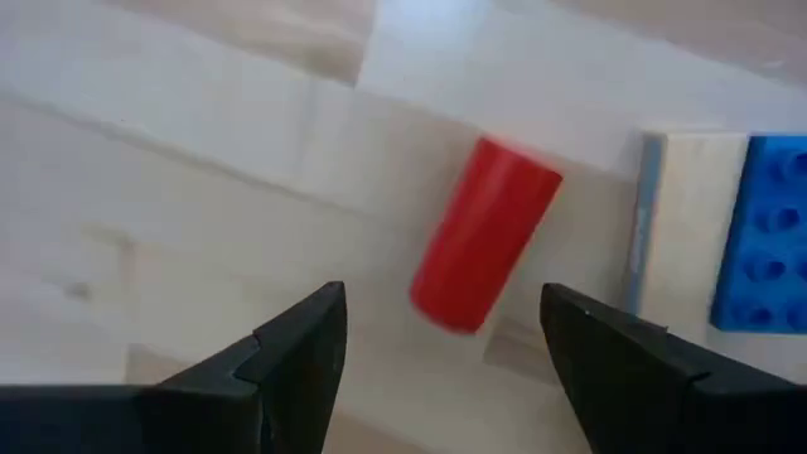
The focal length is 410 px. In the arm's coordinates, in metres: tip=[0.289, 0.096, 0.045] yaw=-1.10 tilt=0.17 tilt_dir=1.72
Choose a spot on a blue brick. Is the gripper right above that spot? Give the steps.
Blue brick: at (763, 233)
Where the gripper would land: (455, 260)
Offset right in the image ≈ 0.096 m
Offset up in the image ≈ 0.010 m
Image right, in the arm's axes = (cos(yaw), sin(yaw)) = (cos(-1.10), sin(-1.10)) = (0.454, -0.891)
Image up, in the arm's axes = (-sin(yaw), cos(yaw)) = (0.891, 0.454)
Move = offset right * image right + offset up * image up = 0.096 * (0.454, -0.891) + 0.010 * (0.891, 0.454) = (0.052, -0.081) m
Goal = tip + move = (0.289, 0.096) + (0.052, -0.081) = (0.341, 0.015) m
Length of the move = sqrt(0.052^2 + (-0.081)^2) = 0.096 m
Lined up (within 0.02 m)? 0.096 >= 0.02, so no
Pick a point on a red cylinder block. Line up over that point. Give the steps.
Red cylinder block: at (486, 236)
Where the gripper would land: (455, 260)
Offset right in the image ≈ 0.010 m
Offset up in the image ≈ 0.008 m
Image right, in the arm's axes = (cos(yaw), sin(yaw)) = (cos(-1.10), sin(-1.10)) = (0.454, -0.891)
Image up, in the arm's axes = (-sin(yaw), cos(yaw)) = (0.891, 0.454)
Move = offset right * image right + offset up * image up = 0.010 * (0.454, -0.891) + 0.008 * (0.891, 0.454) = (0.012, -0.005) m
Goal = tip + move = (0.289, 0.096) + (0.012, -0.005) = (0.301, 0.091) m
Length of the move = sqrt(0.012^2 + (-0.005)^2) = 0.013 m
Already lined up (within 0.02 m)? 0.013 < 0.02, so yes
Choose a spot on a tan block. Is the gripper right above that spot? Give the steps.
Tan block: at (682, 227)
Where the gripper would land: (455, 260)
Offset right in the image ≈ 0.074 m
Offset up in the image ≈ 0.011 m
Image right, in the arm's axes = (cos(yaw), sin(yaw)) = (cos(-1.10), sin(-1.10)) = (0.454, -0.891)
Image up, in the arm's axes = (-sin(yaw), cos(yaw)) = (0.891, 0.454)
Move = offset right * image right + offset up * image up = 0.074 * (0.454, -0.891) + 0.011 * (0.891, 0.454) = (0.043, -0.061) m
Goal = tip + move = (0.289, 0.096) + (0.043, -0.061) = (0.332, 0.035) m
Length of the move = sqrt(0.043^2 + (-0.061)^2) = 0.075 m
Lined up (within 0.02 m)? 0.075 >= 0.02, so no
